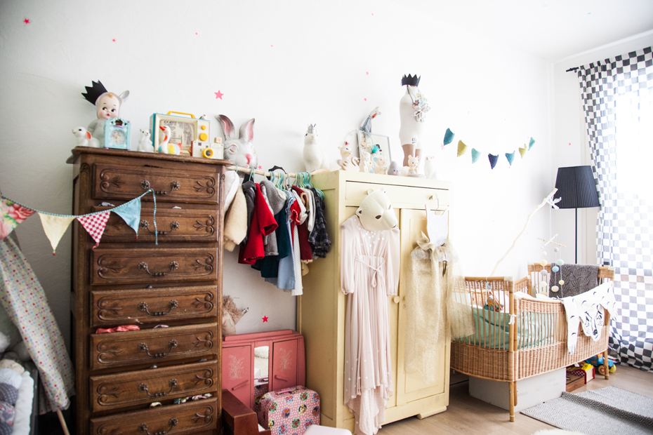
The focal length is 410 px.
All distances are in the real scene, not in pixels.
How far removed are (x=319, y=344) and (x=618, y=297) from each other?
307 centimetres

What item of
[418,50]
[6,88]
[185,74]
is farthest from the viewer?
[418,50]

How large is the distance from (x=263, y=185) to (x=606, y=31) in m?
3.50

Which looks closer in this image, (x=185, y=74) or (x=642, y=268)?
(x=185, y=74)

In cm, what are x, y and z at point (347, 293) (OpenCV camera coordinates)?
(12, 43, 227)

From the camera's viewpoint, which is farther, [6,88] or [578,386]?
[578,386]

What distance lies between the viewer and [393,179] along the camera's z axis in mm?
2488

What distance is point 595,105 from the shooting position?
155 inches

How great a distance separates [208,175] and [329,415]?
1.50m

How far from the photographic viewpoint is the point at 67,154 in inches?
79.1

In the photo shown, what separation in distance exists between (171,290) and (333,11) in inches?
85.8

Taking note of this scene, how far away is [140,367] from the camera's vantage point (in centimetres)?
170

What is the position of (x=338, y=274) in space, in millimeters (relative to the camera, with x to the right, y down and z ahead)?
(64, 318, 2258)

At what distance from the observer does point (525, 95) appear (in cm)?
408

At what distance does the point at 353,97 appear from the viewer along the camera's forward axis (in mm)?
2932

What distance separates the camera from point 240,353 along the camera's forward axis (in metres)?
2.28

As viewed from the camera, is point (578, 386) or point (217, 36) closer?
point (217, 36)

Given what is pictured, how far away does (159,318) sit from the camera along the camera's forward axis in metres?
1.73

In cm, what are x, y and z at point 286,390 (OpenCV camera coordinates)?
(-23, 101, 237)

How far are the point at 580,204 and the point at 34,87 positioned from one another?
4178 millimetres

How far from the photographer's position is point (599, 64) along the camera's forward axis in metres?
3.91

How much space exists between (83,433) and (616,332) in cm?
425

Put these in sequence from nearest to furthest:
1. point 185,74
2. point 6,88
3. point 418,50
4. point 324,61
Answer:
point 6,88 → point 185,74 → point 324,61 → point 418,50
